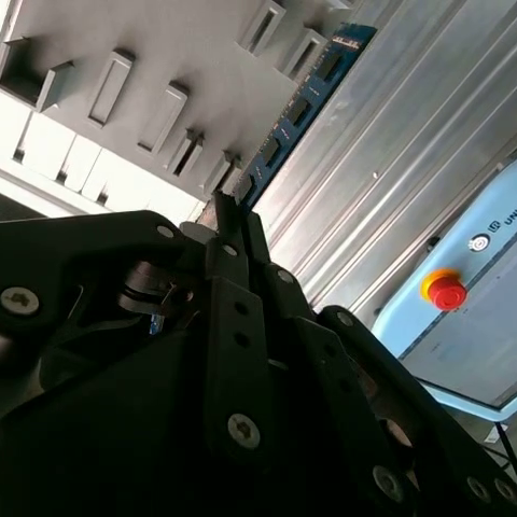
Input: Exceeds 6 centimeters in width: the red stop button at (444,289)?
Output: nope
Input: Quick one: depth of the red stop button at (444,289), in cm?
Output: 36.6 centimeters
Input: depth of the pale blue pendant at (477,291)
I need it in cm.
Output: 39.5 centimeters
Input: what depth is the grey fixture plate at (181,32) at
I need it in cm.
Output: 31.3 centimeters
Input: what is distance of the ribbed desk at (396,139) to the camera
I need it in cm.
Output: 35.8 centimeters
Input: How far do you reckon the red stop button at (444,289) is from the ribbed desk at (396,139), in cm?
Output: 13.5 centimeters
